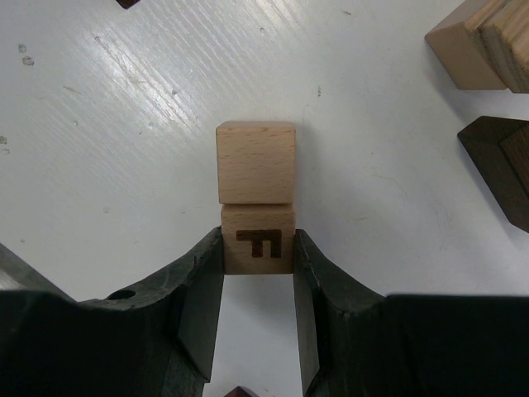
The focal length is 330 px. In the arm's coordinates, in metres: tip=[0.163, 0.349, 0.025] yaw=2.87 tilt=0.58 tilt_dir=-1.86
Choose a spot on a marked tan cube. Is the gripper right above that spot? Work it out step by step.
Marked tan cube: at (248, 217)
Where the gripper would land: (259, 237)
Error right in the image ≈ -0.004 m
Error up in the image ≈ 0.015 m
Image right, in the arm's axes = (cos(yaw), sin(yaw)) = (cos(2.87), sin(2.87)) = (-0.963, 0.268)
Image up, in the arm's axes = (-sin(yaw), cos(yaw)) = (-0.268, -0.963)
Move = error right * image right + error up * image up = -0.004 * (-0.963, 0.268) + 0.015 * (-0.268, -0.963) = (0.000, -0.016) m
Goal = tip + move = (0.163, 0.349) + (0.000, -0.016) = (0.163, 0.333) m
Distance to move = sqrt(0.000^2 + (-0.016)^2) = 0.016 m
Lined up (within 0.02 m)? 0.016 < 0.02, so yes
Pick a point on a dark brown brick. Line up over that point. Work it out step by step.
Dark brown brick: at (496, 165)
Where the gripper would land: (259, 237)
Error right in the image ≈ 0.102 m
Error up in the image ≈ 0.033 m
Image right, in the arm's axes = (cos(yaw), sin(yaw)) = (cos(2.87), sin(2.87)) = (-0.963, 0.268)
Image up, in the arm's axes = (-sin(yaw), cos(yaw)) = (-0.268, -0.963)
Move = error right * image right + error up * image up = 0.102 * (-0.963, 0.268) + 0.033 * (-0.268, -0.963) = (-0.107, -0.004) m
Goal = tip + move = (0.163, 0.349) + (-0.107, -0.004) = (0.056, 0.345) m
Distance to move = sqrt((-0.107)^2 + (-0.004)^2) = 0.107 m
Lined up before moving (within 0.02 m)? 0.107 >= 0.02, so no
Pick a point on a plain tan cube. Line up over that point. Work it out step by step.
Plain tan cube: at (255, 161)
Where the gripper would land: (259, 237)
Error right in the image ≈ 0.000 m
Error up in the image ≈ 0.038 m
Image right, in the arm's axes = (cos(yaw), sin(yaw)) = (cos(2.87), sin(2.87)) = (-0.963, 0.268)
Image up, in the arm's axes = (-sin(yaw), cos(yaw)) = (-0.268, -0.963)
Move = error right * image right + error up * image up = 0.000 * (-0.963, 0.268) + 0.038 * (-0.268, -0.963) = (-0.010, -0.037) m
Goal = tip + move = (0.163, 0.349) + (-0.010, -0.037) = (0.153, 0.312) m
Distance to move = sqrt((-0.010)^2 + (-0.037)^2) = 0.038 m
Lined up before moving (within 0.02 m)? 0.038 >= 0.02, so no
